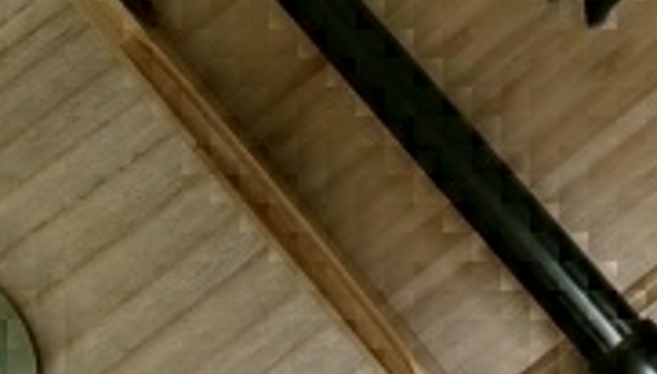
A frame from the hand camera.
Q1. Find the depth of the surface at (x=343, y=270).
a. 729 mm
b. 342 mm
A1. b.

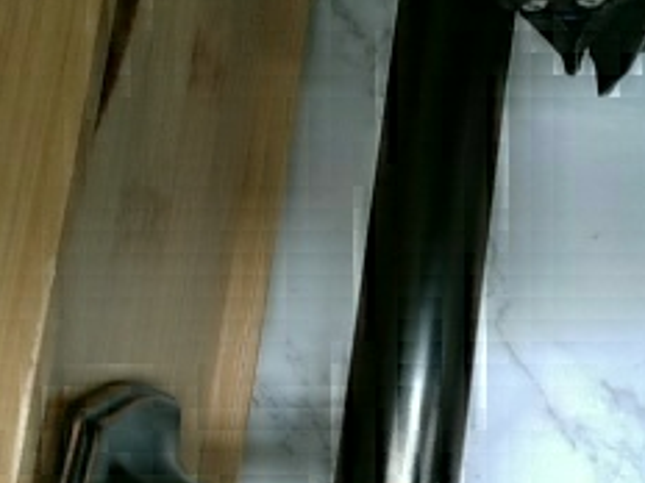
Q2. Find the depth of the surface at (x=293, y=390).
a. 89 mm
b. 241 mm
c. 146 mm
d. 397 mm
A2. b.

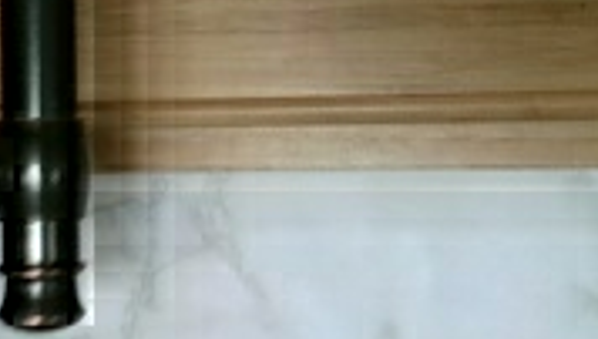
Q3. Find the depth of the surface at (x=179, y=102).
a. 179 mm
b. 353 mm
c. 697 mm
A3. b.

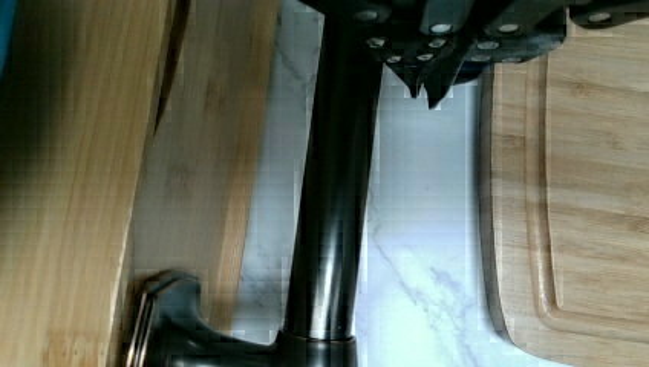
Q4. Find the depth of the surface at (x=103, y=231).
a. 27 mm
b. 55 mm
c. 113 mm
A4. c.

